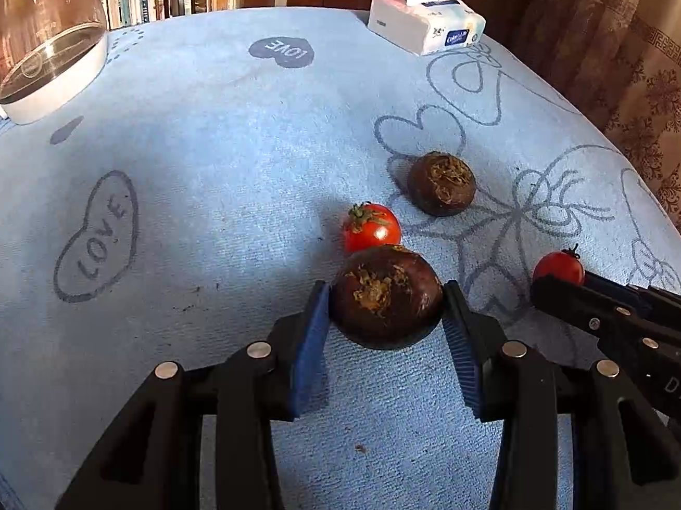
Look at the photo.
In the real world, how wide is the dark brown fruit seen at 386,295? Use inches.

Probably around 1.6in.

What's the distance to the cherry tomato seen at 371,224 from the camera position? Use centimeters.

The cherry tomato seen at 371,224 sits about 13.8cm away.

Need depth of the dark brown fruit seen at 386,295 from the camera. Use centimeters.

It's roughly 10.9cm from the lens.

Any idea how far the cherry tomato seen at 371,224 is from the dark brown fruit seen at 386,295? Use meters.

approx 0.038m

